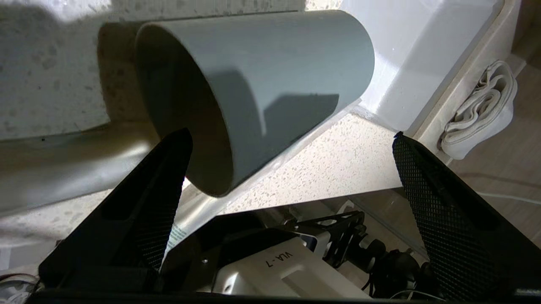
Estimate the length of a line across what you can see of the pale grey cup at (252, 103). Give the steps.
Actual size ≈ 11.6 cm
Edge pixels: (148, 111), (359, 96)
Apparent size = √((359 - 148)² + (111 - 96)²) = 212 px
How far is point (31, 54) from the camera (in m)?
0.10
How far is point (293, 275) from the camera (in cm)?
42.9
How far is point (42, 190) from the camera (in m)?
0.12
